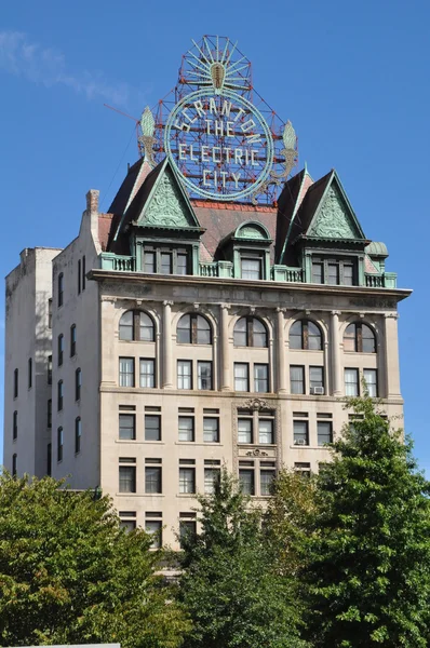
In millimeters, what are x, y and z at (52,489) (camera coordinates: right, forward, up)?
(-7460, 68375, -7608)

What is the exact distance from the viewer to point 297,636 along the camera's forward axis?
2594 inches

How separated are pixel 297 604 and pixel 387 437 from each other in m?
9.40

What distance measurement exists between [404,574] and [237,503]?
17537 millimetres

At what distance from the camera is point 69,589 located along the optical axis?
63125 mm

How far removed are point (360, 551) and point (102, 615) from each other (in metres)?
11.2

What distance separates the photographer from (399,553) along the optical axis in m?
62.3

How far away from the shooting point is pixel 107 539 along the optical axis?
6600 cm

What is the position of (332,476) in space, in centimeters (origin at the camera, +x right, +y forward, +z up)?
(519, 6600, -677)

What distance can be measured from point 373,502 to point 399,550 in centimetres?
233

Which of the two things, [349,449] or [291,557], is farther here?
[291,557]

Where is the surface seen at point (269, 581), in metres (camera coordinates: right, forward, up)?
(2.51, 68.44, -11.83)

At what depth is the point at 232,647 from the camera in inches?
2616

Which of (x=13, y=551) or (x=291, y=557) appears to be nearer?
(x=13, y=551)

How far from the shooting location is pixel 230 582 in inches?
2653

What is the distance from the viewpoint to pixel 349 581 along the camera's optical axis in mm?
62000

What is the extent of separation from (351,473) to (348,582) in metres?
4.95

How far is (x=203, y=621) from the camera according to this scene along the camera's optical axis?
67.6m

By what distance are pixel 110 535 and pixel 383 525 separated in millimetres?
13212

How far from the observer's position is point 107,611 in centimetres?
6275
